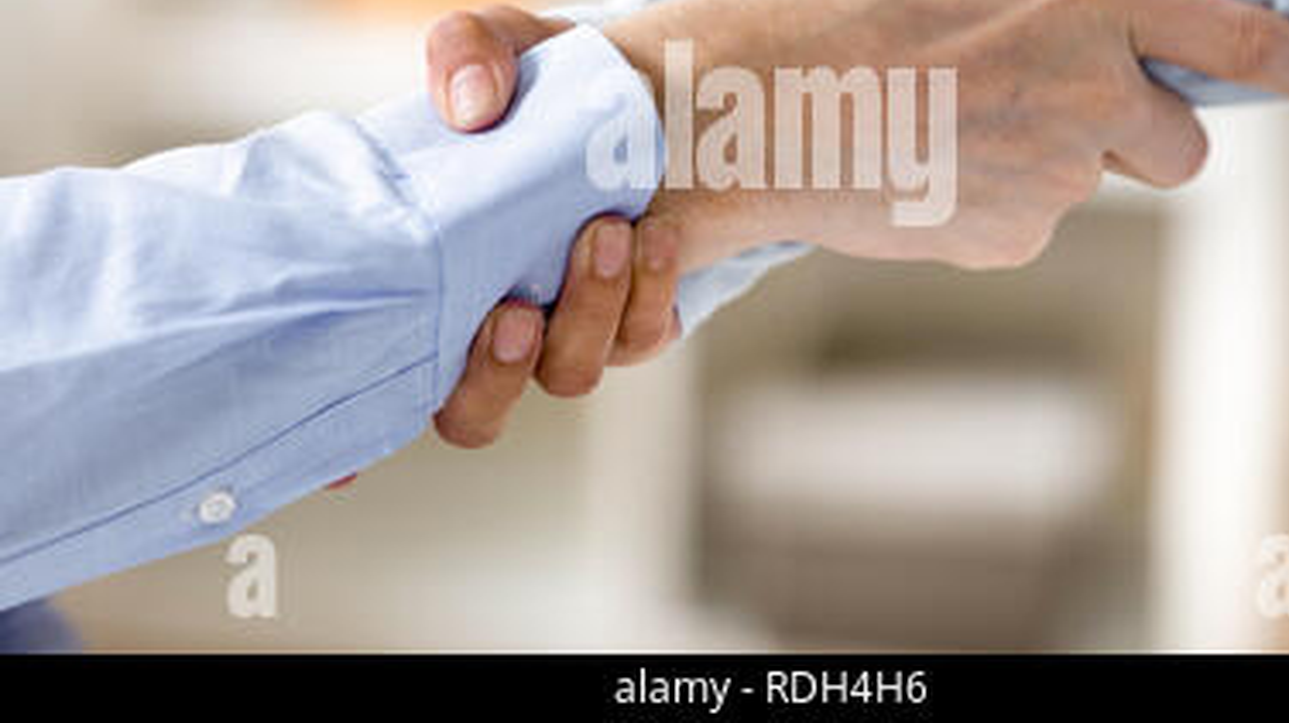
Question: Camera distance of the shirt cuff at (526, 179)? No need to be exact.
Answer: 57 cm.

